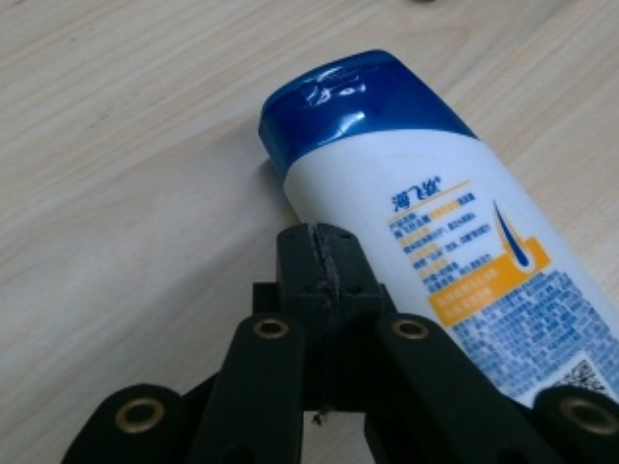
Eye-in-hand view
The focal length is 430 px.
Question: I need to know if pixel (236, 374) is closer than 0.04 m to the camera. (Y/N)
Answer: N

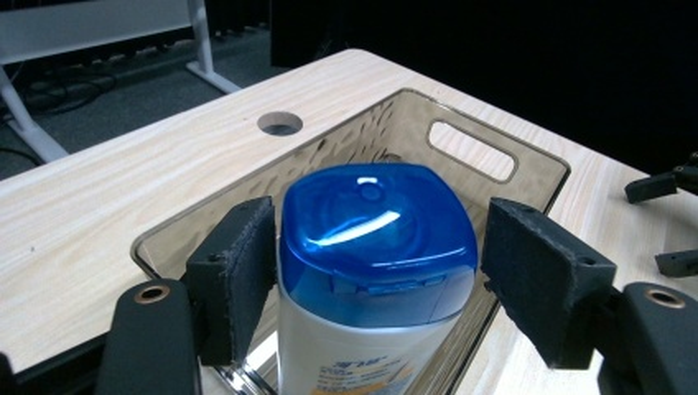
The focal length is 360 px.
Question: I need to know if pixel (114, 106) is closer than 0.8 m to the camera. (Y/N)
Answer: N

